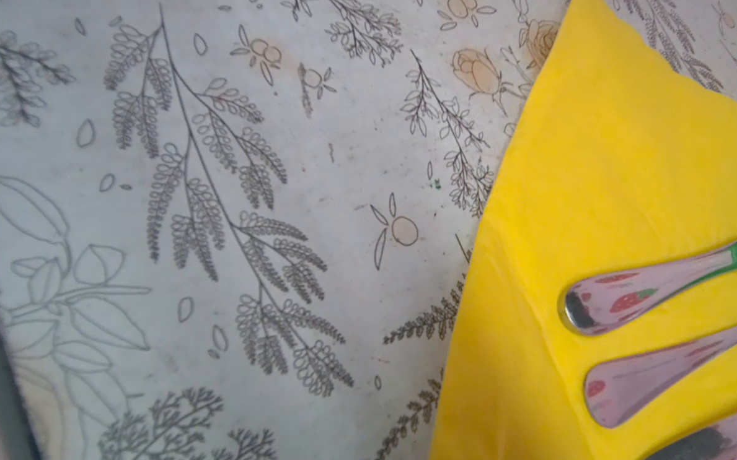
depth to pixel (723, 175) - 151 mm
lens-to-pixel (699, 248) distance - 136 mm
which nearer pixel (591, 383) or pixel (548, 129) - pixel (591, 383)
pixel (560, 31) depth - 156 mm
